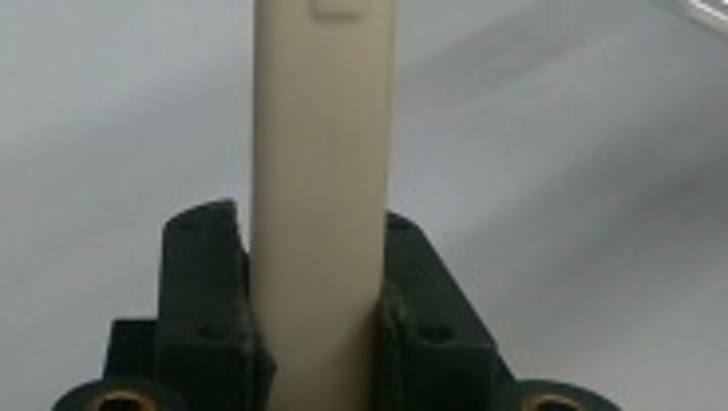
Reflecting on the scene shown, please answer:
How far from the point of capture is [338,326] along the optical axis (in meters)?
0.084

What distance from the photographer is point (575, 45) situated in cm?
31.0

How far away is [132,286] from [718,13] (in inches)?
9.05

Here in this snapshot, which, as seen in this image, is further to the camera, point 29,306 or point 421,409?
point 29,306

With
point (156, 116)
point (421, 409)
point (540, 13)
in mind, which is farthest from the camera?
point (540, 13)

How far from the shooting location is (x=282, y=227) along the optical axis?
3.21 inches

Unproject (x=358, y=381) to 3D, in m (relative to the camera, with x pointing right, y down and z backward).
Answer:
(-0.001, 0.017, -0.084)

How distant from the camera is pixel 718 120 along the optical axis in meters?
0.289

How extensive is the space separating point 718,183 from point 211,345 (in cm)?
22.4

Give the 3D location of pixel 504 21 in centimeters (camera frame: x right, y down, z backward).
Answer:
(4.7, -6.5, -31.7)

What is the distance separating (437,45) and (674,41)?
0.081 m

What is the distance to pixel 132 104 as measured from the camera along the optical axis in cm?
26.9

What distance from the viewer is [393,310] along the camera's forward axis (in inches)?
3.28

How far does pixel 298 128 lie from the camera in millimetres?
80

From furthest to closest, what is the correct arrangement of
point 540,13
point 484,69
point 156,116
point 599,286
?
point 540,13
point 484,69
point 156,116
point 599,286

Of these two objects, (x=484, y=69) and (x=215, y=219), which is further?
(x=484, y=69)

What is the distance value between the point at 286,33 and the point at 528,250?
0.176 m

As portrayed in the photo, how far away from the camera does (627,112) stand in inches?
11.34

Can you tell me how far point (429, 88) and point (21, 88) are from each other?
0.134m

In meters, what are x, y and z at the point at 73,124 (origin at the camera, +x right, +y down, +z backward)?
(-0.092, -0.026, -0.261)

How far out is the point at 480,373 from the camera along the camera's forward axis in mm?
79

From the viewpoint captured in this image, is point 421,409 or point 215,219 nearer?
point 421,409

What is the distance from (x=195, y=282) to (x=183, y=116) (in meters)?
0.187
